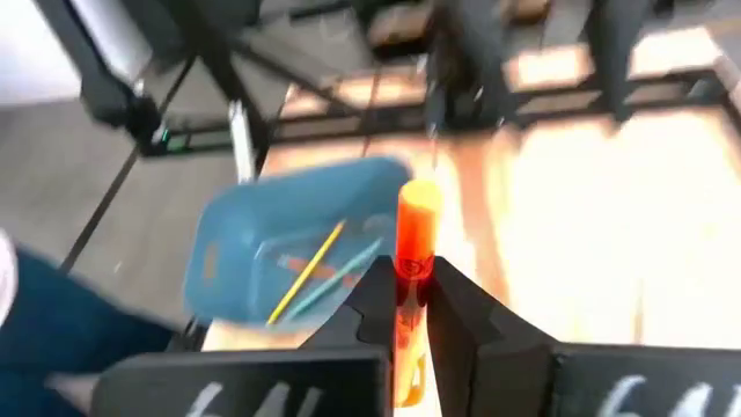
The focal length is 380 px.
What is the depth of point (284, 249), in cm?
57.1
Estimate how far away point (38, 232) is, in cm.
210.2
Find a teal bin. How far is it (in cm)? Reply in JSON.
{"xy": [266, 225], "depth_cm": 55.9}
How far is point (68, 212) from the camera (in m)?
2.144
